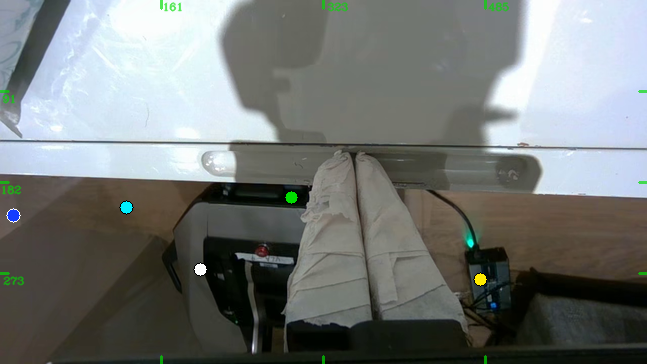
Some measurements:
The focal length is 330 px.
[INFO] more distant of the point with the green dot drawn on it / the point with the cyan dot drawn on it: point with the cyan dot drawn on it
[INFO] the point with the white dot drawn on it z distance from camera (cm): 73.9
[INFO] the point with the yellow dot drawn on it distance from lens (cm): 84.8
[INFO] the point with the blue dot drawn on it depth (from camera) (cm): 116.3
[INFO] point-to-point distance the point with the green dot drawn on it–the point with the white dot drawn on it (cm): 30.7
